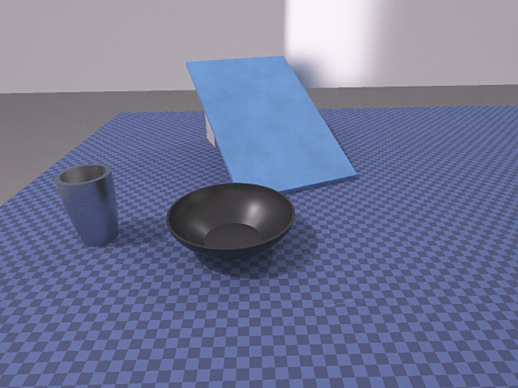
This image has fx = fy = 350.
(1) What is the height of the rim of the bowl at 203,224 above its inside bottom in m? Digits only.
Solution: 0.032
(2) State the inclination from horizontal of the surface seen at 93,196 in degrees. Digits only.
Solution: 87
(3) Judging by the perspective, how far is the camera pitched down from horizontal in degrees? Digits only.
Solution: 28
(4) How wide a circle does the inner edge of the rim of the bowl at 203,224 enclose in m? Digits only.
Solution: 0.114
